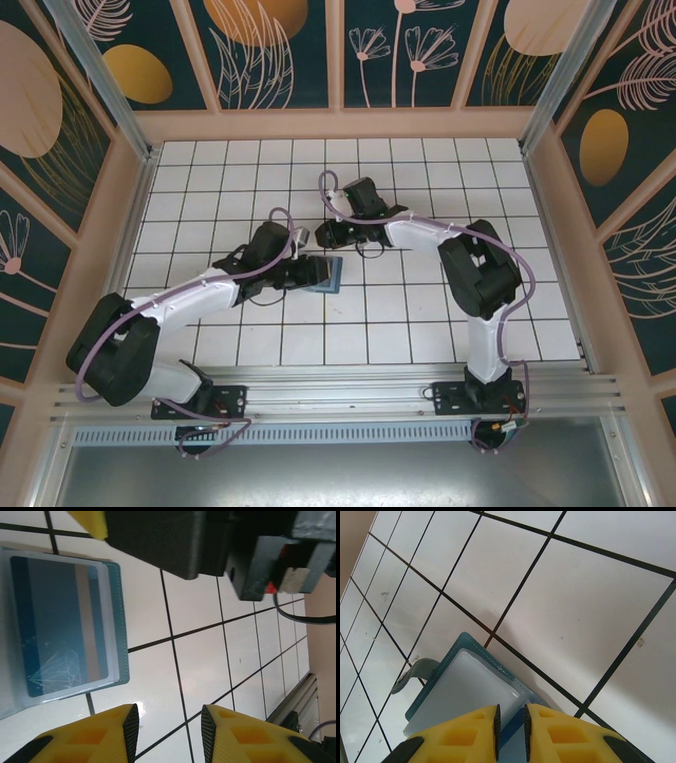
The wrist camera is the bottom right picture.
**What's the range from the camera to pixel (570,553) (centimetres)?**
Somewhere near 16.4 centimeters.

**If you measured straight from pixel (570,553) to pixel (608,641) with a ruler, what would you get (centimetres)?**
I'd say 7.6 centimeters.

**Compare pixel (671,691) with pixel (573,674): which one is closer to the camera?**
Going with pixel (671,691).

